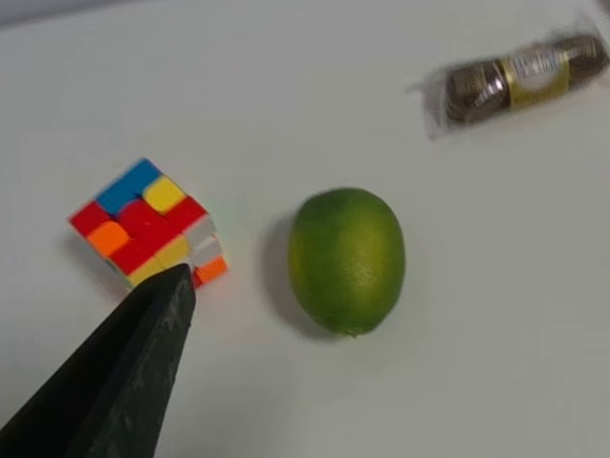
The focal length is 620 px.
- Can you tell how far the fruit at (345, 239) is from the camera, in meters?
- 0.319m.
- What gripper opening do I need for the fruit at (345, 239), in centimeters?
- 6.2cm.
